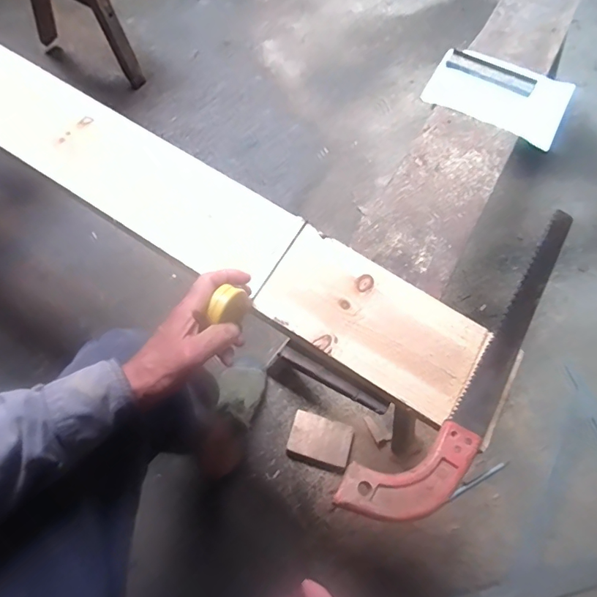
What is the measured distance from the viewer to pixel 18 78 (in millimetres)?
609

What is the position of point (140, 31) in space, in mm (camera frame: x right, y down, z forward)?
(-525, -887, 1514)

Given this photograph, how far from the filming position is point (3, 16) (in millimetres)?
1431

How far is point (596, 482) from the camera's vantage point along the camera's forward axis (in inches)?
35.27

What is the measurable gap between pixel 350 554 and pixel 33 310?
825 millimetres

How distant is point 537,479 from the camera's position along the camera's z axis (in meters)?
0.91

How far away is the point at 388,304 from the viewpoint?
52.0cm

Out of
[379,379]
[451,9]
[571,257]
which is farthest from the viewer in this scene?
[451,9]

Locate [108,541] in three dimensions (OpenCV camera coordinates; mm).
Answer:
(-188, 241, 451)

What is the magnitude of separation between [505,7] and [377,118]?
573 mm

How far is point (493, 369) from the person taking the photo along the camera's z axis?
0.50 metres

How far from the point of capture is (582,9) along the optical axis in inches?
63.19

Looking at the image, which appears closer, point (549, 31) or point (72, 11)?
point (549, 31)

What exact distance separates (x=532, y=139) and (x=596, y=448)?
0.64 meters

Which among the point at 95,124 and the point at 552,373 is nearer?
the point at 95,124

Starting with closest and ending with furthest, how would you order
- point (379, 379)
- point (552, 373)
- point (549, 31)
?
point (379, 379) < point (549, 31) < point (552, 373)

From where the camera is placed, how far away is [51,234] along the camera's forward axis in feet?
3.58

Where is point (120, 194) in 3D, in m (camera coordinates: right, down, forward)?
(-0.217, -0.126, 0.554)

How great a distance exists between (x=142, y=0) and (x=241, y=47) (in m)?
0.44

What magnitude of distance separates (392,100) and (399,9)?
1.586 ft

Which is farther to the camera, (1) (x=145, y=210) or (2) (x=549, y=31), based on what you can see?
(2) (x=549, y=31)

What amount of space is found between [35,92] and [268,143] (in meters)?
0.77

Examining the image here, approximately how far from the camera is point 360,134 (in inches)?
53.28
